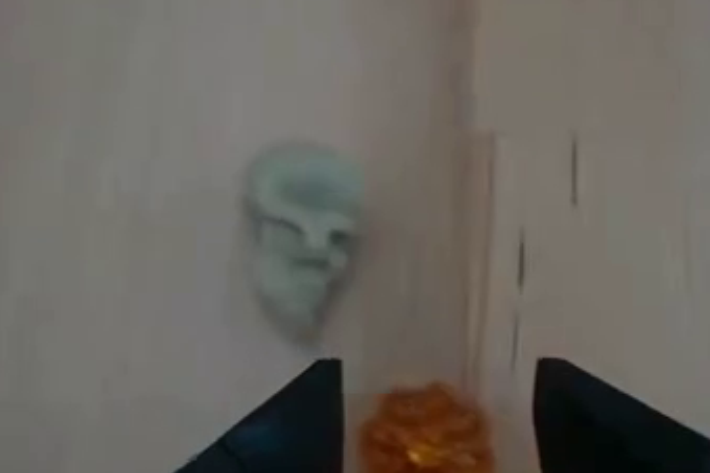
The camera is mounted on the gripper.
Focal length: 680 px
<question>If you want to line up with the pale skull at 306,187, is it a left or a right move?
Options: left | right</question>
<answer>left</answer>
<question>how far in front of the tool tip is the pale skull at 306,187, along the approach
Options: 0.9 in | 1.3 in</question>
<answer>1.3 in</answer>
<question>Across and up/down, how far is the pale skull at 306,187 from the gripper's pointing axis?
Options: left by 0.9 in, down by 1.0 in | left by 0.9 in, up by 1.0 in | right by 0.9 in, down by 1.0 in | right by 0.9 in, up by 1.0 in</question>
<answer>left by 0.9 in, up by 1.0 in</answer>
